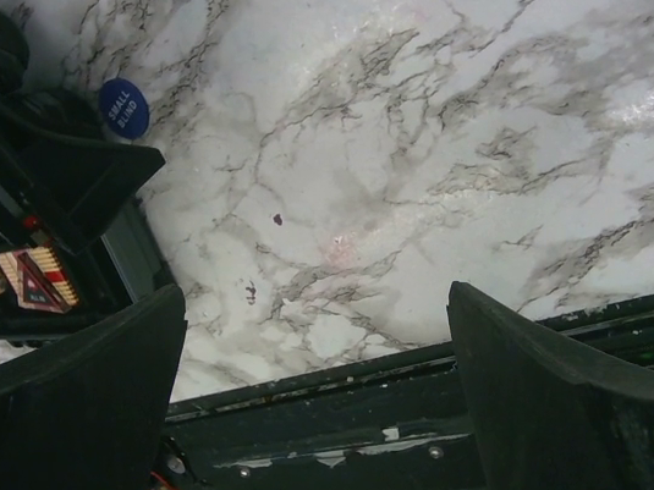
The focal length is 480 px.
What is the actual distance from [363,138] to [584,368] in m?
0.258

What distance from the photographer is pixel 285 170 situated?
0.352 m

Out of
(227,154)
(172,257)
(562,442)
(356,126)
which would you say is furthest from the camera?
(172,257)

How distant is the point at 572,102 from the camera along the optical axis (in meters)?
0.261

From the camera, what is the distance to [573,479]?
0.071m

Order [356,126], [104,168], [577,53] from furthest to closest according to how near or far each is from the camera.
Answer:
[356,126] → [104,168] → [577,53]

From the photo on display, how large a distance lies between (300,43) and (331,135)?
6.2 cm

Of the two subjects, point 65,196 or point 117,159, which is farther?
point 117,159

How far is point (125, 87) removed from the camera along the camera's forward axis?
370 millimetres

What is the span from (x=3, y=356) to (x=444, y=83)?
2.227 feet

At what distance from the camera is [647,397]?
5.5 centimetres

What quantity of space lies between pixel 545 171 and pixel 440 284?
10.8 cm

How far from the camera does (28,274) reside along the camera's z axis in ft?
1.579

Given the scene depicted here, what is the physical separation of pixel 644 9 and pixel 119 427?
0.285 meters

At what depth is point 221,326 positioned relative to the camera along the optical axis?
0.457 metres

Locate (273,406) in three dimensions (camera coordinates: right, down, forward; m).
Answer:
(-0.054, 0.161, 0.485)

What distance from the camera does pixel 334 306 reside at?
0.393 metres

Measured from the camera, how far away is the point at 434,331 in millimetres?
366

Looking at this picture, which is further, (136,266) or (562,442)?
(136,266)

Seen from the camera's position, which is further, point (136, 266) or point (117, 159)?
point (136, 266)

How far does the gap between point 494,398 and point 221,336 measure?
0.388 meters

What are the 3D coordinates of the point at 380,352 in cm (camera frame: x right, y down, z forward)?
(4.4, 8.8, 39.7)

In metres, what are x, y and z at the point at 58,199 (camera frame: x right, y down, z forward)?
(-0.147, -0.025, 0.262)
